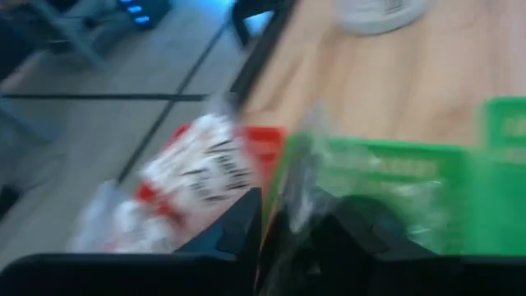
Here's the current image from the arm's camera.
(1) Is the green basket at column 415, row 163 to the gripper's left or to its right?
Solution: right
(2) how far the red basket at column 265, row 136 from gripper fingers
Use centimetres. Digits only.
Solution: 9.8
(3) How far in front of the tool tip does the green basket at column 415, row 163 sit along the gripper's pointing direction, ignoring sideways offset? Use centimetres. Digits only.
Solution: 5.1
